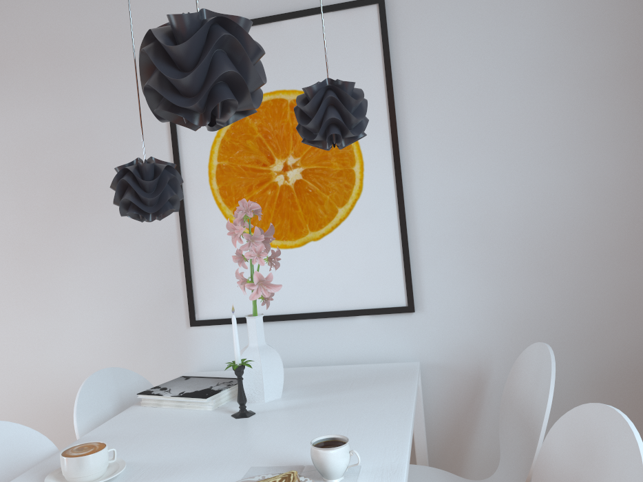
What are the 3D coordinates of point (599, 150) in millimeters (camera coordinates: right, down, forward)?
(863, -282, 1928)

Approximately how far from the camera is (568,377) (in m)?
1.97

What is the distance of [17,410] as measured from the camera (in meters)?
2.35

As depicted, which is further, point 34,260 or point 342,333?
point 34,260

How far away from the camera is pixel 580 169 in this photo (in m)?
1.94

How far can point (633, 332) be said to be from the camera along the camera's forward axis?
1931 millimetres

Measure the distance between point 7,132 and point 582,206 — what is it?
6.85 ft

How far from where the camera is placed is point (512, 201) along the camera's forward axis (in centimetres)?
198

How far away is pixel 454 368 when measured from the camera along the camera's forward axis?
204 centimetres

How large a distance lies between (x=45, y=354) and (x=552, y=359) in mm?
1815

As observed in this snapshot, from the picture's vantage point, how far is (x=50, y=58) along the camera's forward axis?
2267 millimetres

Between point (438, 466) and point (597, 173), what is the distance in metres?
1.08

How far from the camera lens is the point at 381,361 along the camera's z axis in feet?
6.82

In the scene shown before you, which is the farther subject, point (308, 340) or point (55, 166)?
point (55, 166)

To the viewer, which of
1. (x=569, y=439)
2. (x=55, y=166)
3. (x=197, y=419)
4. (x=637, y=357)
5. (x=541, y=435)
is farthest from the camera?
(x=55, y=166)

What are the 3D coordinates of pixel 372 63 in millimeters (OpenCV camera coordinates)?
(170, -593, 2035)

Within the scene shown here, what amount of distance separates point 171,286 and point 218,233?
27cm

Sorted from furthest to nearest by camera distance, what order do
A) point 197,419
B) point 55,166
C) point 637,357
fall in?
point 55,166 > point 637,357 > point 197,419

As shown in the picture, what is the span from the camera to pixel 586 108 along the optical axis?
193 centimetres

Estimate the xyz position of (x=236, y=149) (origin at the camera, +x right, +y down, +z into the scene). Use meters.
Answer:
(-0.30, -0.32, 2.13)

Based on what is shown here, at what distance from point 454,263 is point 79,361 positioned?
56.5 inches

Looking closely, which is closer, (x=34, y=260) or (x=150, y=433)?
(x=150, y=433)

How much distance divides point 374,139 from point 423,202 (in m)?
0.27
